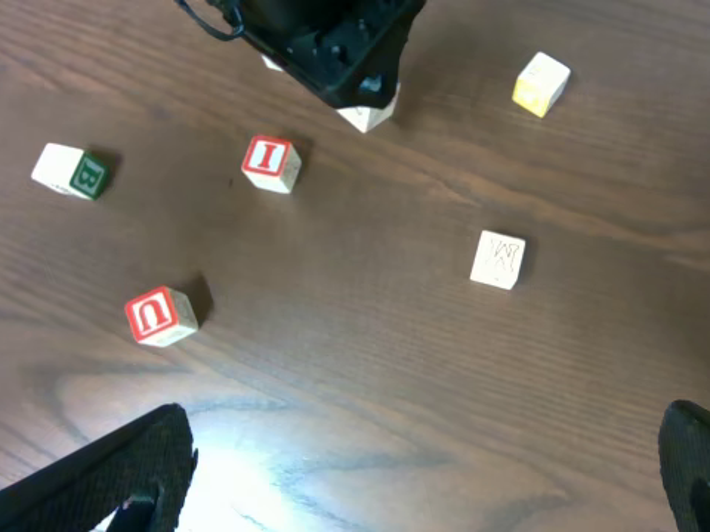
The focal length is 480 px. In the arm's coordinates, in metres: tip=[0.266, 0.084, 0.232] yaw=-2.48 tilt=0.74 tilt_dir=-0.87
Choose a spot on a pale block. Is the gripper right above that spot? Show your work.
Pale block: at (500, 251)
Going straight down, the gripper lands at: (432, 423)
Error right in the image ~ 0.046 m
Error up in the image ~ 0.111 m
Image right, in the arm's axes = (cos(yaw), sin(yaw)) = (cos(-2.48), sin(-2.48)) = (-0.789, -0.614)
Image up, in the arm's axes = (-sin(yaw), cos(yaw)) = (0.614, -0.789)
Move = error right * image right + error up * image up = 0.046 * (-0.789, -0.614) + 0.111 * (0.614, -0.789) = (0.032, -0.116) m
Goal = tip + move = (0.266, 0.084) + (0.032, -0.116) = (0.298, -0.032) m
Distance to move = sqrt(0.032**2 + (-0.116)**2) = 0.120 m
Lined up (within 0.02 m)? 0.120 >= 0.02, so no
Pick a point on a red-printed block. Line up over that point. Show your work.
Red-printed block: at (161, 318)
Going straight down, the gripper lands at: (432, 423)
Error right in the image ~ -0.180 m
Error up in the image ~ 0.064 m
Image right, in the arm's axes = (cos(yaw), sin(yaw)) = (cos(-2.48), sin(-2.48)) = (-0.789, -0.614)
Image up, in the arm's axes = (-sin(yaw), cos(yaw)) = (0.614, -0.789)
Move = error right * image right + error up * image up = -0.180 * (-0.789, -0.614) + 0.064 * (0.614, -0.789) = (0.181, 0.060) m
Goal = tip + move = (0.266, 0.084) + (0.181, 0.060) = (0.447, 0.144) m
Distance to move = sqrt(0.181**2 + 0.060**2) = 0.191 m
Lined up already (within 0.02 m)? 0.191 >= 0.02, so no
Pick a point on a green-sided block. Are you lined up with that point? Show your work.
Green-sided block: at (89, 179)
Going straight down, the gripper lands at: (432, 423)
Error right in the image ~ -0.265 m
Error up in the image ~ 0.176 m
Image right, in the arm's axes = (cos(yaw), sin(yaw)) = (cos(-2.48), sin(-2.48)) = (-0.789, -0.614)
Image up, in the arm's axes = (-sin(yaw), cos(yaw)) = (0.614, -0.789)
Move = error right * image right + error up * image up = -0.265 * (-0.789, -0.614) + 0.176 * (0.614, -0.789) = (0.317, 0.024) m
Goal = tip + move = (0.266, 0.084) + (0.317, 0.024) = (0.583, 0.108) m
Distance to move = sqrt(0.317**2 + 0.024**2) = 0.318 m
Lined up (within 0.02 m)? 0.318 >= 0.02, so no
